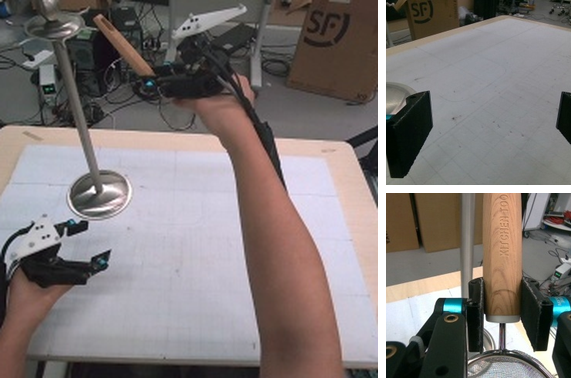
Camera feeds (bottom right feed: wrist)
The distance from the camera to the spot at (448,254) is 1.87 meters.
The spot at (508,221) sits 0.10 meters from the camera.
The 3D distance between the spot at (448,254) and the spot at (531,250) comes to 1.01 meters.
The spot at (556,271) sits 1.51 meters from the camera.
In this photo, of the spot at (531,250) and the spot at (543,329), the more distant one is the spot at (531,250).
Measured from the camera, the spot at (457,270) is 1.68 meters away.
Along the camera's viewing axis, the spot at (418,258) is 1.78 meters out.
